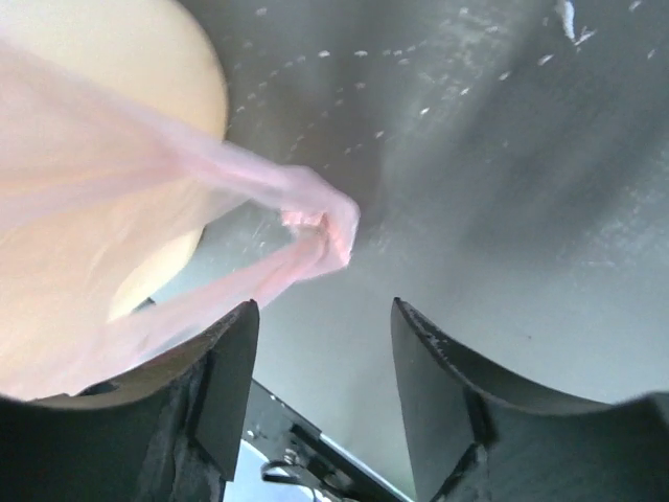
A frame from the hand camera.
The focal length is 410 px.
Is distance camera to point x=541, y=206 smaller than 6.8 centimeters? No
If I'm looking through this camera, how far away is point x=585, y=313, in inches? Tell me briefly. The camera sees point x=585, y=313 at a depth of 6.2 inches.
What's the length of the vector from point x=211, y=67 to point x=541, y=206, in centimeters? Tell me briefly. Point x=541, y=206 lies at a distance from point x=211, y=67 of about 14.6 centimeters.
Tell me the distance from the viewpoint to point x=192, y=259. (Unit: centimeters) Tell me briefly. From the viewpoint of this photo, point x=192, y=259 is 28.9 centimeters away.
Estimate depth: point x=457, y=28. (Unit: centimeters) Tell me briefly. The camera sees point x=457, y=28 at a depth of 12.8 centimeters.
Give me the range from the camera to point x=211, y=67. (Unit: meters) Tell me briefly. Point x=211, y=67 is at a depth of 0.177 meters.
